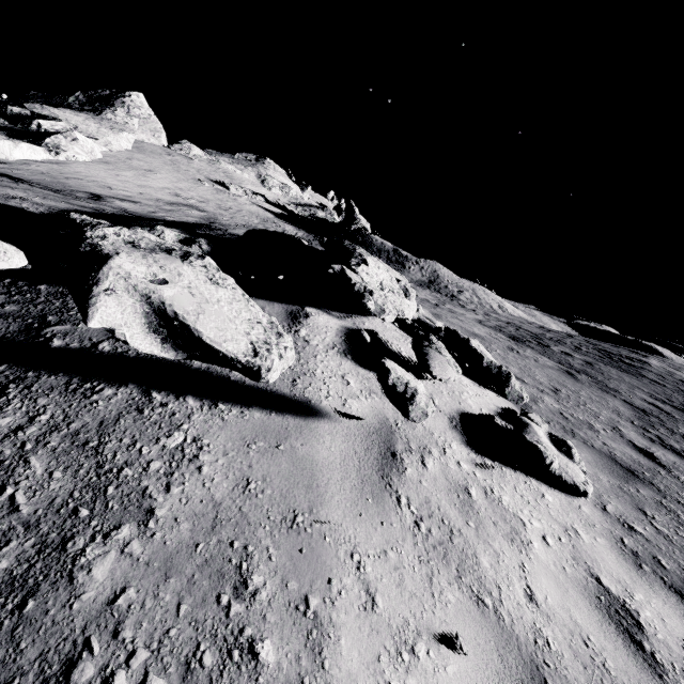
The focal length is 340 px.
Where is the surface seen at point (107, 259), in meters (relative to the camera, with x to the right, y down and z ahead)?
(-1.14, -0.40, 1.67)

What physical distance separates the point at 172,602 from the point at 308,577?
647 mm

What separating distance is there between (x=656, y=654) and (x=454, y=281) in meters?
33.3

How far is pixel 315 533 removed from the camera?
2029mm

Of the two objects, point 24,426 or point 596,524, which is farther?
point 596,524

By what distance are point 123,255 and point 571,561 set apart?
3.79 m

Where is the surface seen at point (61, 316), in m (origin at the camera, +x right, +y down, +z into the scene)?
(-2.68, -0.24, 3.26)

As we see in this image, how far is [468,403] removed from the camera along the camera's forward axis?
178 inches

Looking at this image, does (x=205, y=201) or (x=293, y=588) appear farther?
(x=205, y=201)

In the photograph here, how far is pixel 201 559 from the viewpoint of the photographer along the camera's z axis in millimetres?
1749

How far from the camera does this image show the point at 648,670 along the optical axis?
211 centimetres

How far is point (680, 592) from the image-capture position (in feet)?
9.43

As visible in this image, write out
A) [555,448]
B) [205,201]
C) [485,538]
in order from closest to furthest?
[485,538], [555,448], [205,201]

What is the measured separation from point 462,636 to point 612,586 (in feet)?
5.53

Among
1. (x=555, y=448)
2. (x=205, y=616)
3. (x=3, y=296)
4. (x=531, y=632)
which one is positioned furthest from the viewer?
(x=555, y=448)

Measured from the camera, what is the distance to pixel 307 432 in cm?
276

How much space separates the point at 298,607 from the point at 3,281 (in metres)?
4.28

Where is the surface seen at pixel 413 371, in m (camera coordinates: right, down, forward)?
(0.97, 0.40, 4.66)

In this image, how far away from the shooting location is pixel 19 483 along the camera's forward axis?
1.87m

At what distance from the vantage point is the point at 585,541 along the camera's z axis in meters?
3.03

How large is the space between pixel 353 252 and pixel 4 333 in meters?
3.68

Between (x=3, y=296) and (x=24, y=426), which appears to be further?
(x=3, y=296)

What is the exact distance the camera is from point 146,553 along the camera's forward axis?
5.63 feet
